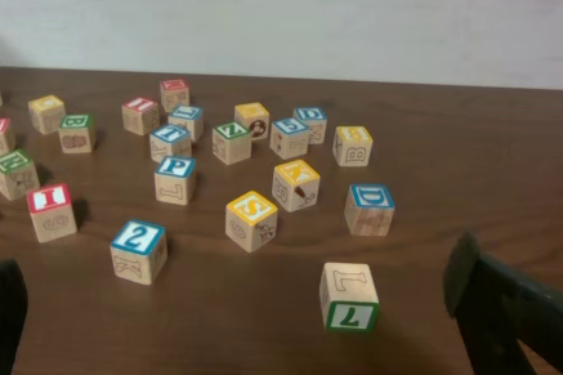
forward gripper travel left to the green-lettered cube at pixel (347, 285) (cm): 12.4
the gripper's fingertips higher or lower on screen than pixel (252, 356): higher
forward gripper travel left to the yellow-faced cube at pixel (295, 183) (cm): 22.7
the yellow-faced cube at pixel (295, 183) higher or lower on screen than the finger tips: higher
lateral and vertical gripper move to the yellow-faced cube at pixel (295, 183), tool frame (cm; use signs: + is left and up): [-5.2, -10.3]
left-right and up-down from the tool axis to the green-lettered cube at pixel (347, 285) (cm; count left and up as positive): [-7.1, -11.5]
